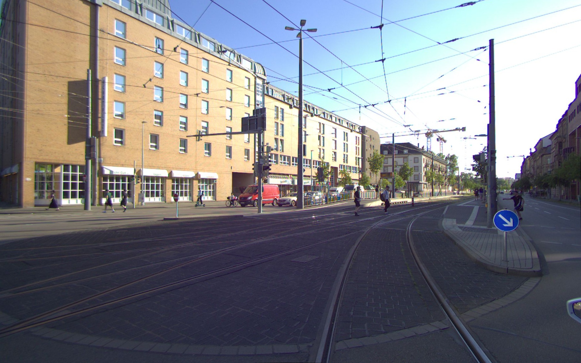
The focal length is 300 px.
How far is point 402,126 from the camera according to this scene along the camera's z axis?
64.7 feet

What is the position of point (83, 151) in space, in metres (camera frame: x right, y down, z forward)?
(-20.32, -2.97, 28.89)

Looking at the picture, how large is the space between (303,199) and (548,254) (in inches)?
735

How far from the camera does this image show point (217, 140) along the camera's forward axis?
4265 cm

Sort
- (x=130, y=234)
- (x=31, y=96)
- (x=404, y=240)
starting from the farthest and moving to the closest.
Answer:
(x=31, y=96) > (x=130, y=234) > (x=404, y=240)

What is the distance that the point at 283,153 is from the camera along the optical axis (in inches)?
2189

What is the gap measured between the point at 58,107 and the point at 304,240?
2959cm

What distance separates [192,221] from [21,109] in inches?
937

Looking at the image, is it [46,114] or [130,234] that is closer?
[130,234]

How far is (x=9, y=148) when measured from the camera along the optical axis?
97.6ft

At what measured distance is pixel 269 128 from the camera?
52.2 metres

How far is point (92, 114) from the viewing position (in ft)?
97.1

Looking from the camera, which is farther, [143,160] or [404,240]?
[143,160]

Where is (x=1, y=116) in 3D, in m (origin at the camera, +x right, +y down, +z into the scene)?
(-36.88, -8.19, 37.65)

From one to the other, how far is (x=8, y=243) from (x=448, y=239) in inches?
490

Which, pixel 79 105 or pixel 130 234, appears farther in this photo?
pixel 79 105

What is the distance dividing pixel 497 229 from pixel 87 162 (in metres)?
29.4

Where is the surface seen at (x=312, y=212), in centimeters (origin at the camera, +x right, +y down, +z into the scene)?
(127, 183, 1957)

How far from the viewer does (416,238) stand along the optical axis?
959cm

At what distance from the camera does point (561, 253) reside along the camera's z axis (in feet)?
25.2

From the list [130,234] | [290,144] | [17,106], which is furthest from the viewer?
[290,144]

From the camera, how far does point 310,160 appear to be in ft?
208

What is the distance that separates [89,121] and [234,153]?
64.5ft
